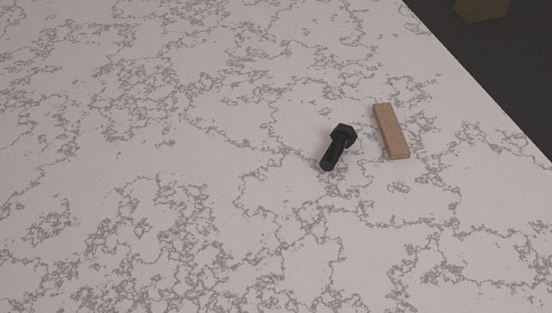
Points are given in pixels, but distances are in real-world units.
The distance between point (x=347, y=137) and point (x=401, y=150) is 0.058m.
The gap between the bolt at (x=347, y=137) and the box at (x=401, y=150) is 0.029m.
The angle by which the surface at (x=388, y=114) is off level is 0°.
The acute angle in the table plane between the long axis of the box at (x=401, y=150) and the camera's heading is 1°.
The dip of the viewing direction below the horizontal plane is 46°.
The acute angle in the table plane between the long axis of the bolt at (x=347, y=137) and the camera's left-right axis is 63°.
